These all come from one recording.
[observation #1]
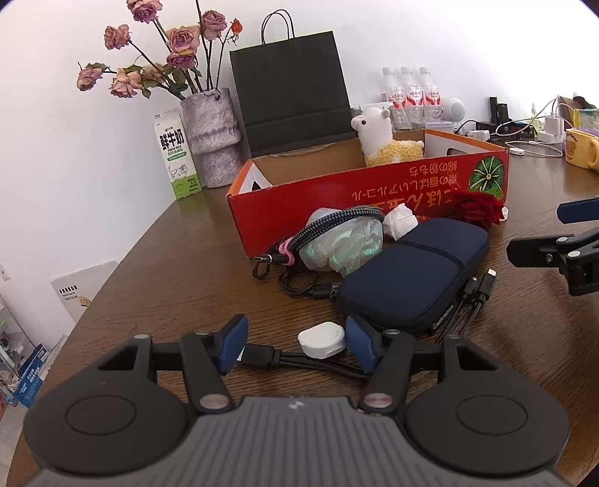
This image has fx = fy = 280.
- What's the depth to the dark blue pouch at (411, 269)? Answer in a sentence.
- In this image, the depth of the dark blue pouch at (411, 269) is roughly 17.5 cm.
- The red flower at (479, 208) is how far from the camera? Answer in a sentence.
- Along the camera's viewing axis, the red flower at (479, 208) is 22.7 cm out.
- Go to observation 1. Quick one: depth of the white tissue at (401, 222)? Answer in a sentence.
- Along the camera's viewing axis, the white tissue at (401, 222) is 25.4 cm out.
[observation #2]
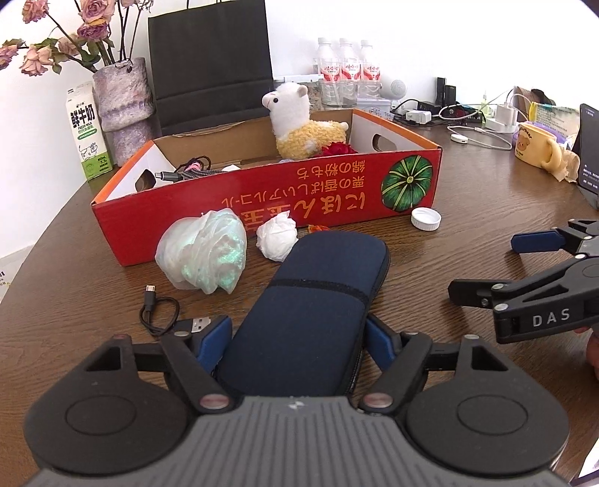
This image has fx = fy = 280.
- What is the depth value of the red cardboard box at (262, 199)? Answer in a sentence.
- The red cardboard box at (262, 199) has a depth from the camera of 22.5 cm.
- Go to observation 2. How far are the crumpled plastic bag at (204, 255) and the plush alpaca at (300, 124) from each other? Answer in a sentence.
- From the crumpled plastic bag at (204, 255) to the plush alpaca at (300, 124) it is 26.6 cm.
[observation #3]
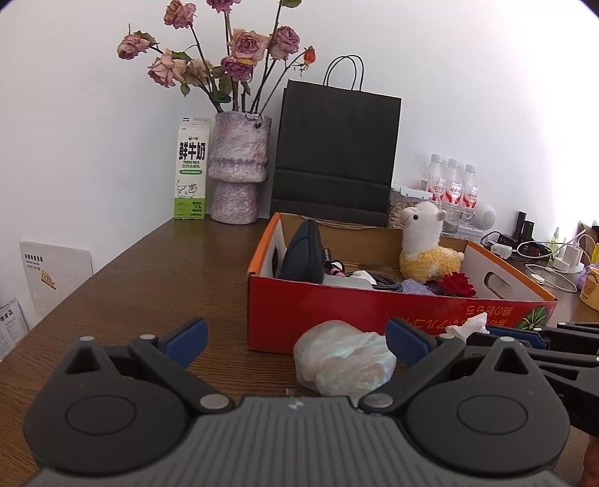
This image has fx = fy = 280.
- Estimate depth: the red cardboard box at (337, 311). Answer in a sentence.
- From the viewpoint of this photo, the red cardboard box at (337, 311) is 20.4 cm away.
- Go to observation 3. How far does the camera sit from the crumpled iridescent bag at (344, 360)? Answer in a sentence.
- The crumpled iridescent bag at (344, 360) has a depth from the camera of 15.9 cm.
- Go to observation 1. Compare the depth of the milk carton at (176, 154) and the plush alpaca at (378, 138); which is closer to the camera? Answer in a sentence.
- Between the milk carton at (176, 154) and the plush alpaca at (378, 138), the one closer to the camera is the plush alpaca.
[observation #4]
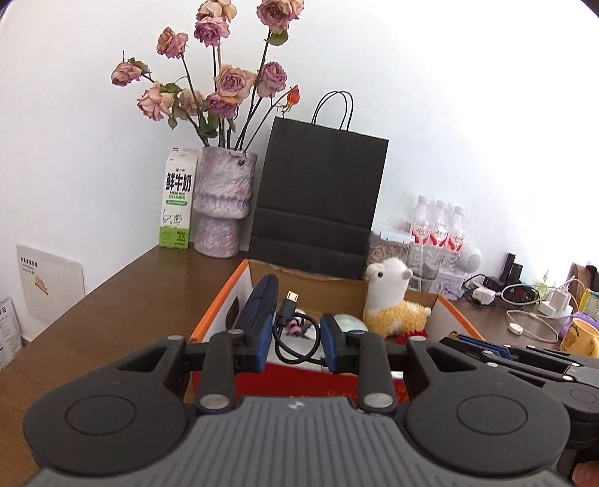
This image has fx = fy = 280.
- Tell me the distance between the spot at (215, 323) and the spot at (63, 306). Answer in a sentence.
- A string stretched from the spot at (215, 323) to the spot at (63, 306) would measure 95.9 cm.
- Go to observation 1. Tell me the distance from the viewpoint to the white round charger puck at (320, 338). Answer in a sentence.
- Looking through the camera, the white round charger puck at (320, 338) is about 15.6 cm away.
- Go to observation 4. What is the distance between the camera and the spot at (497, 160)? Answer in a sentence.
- The camera is separated from the spot at (497, 160) by 66.8 cm.
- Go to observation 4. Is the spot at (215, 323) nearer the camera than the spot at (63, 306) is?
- yes
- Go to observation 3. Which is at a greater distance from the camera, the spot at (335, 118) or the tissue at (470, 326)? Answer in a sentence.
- Between the spot at (335, 118) and the tissue at (470, 326), the object deeper in the scene is the spot at (335, 118).
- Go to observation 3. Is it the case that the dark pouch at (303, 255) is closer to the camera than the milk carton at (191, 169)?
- yes
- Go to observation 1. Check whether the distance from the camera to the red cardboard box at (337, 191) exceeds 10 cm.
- yes
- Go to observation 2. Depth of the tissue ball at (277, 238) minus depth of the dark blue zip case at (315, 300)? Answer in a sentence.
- Behind the dark blue zip case at (315, 300), at a greater camera distance, sits the tissue ball at (277, 238), by 7.5 cm.
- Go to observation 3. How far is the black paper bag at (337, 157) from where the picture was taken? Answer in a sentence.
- In camera coordinates, the black paper bag at (337, 157) has a depth of 56.1 cm.
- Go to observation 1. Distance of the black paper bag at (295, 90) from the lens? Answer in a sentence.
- The distance between the lens and the black paper bag at (295, 90) is 57.5 cm.
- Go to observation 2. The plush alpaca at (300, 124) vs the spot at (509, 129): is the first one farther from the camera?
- no
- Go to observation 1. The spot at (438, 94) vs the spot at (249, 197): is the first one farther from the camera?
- yes
